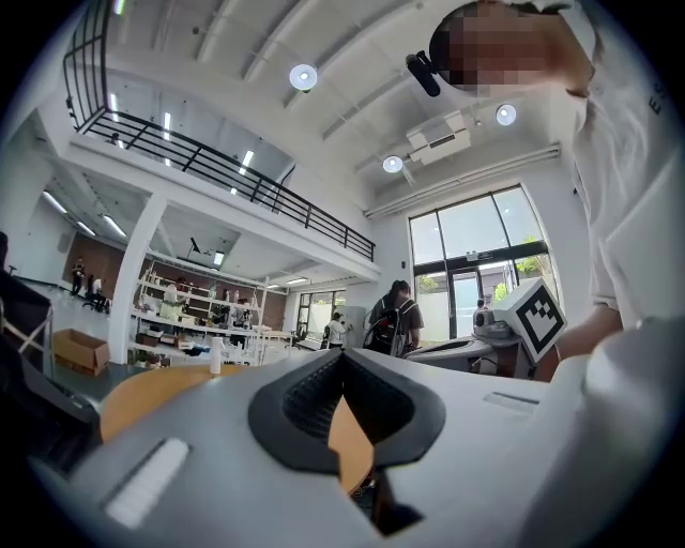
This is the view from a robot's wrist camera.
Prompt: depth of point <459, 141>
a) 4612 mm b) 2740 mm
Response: b

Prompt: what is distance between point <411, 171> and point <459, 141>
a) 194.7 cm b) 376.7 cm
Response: a

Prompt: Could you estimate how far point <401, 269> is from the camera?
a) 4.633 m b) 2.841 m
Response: a

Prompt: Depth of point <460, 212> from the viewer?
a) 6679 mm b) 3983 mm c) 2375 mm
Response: b

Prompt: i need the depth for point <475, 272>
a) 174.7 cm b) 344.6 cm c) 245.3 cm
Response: b

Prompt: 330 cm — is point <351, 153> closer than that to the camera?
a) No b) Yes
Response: a

